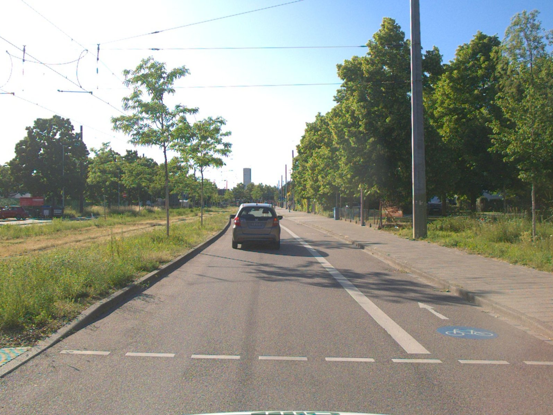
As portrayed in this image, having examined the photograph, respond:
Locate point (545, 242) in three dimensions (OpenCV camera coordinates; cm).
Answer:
(750, 92, 1572)

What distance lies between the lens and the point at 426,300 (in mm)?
9643

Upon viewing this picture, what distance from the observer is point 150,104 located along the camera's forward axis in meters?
18.5

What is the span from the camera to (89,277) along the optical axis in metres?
8.80

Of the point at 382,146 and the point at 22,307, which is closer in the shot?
the point at 22,307

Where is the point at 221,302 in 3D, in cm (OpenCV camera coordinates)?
(-90, 146, 903)

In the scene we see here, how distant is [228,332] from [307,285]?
4.32m

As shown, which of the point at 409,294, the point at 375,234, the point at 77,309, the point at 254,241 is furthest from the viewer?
the point at 375,234

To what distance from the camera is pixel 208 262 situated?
14.8 meters

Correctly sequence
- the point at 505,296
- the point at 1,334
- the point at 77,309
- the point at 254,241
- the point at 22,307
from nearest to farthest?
the point at 1,334, the point at 22,307, the point at 77,309, the point at 505,296, the point at 254,241

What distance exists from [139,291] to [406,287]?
520 centimetres

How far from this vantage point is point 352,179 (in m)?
30.6

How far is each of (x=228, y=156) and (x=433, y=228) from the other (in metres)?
11.3

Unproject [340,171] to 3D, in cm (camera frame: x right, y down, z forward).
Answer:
(431, -232, 3741)

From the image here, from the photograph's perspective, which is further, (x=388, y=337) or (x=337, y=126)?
(x=337, y=126)

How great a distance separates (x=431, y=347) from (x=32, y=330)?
4.60 meters

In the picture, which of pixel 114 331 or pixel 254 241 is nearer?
pixel 114 331

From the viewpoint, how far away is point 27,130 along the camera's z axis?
71135 mm

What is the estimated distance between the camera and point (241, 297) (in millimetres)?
9555

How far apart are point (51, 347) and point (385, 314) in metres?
4.64

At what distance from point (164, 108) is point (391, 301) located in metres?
12.6

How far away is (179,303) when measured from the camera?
345 inches

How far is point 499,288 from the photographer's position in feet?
33.6
